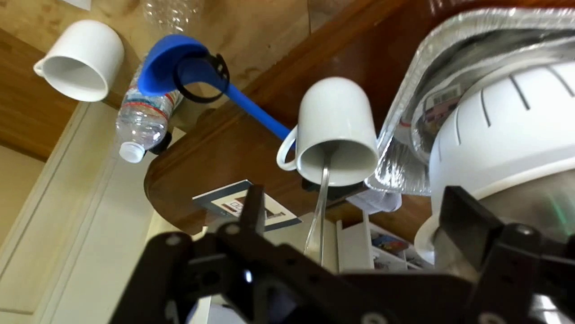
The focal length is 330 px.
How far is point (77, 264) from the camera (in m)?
1.509
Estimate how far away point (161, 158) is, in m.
0.542
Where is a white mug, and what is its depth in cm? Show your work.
Position in the image: (74, 79)
Edge pixels: (60, 92), (112, 29)
Span in pixels = √((112 - 60)² + (92 - 29)²) = 82 px
True span ≈ 11.9 cm
Distance = focal length × true span / span in pixels = 330 × 11.9 / 82 = 47.9 cm
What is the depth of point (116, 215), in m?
1.732
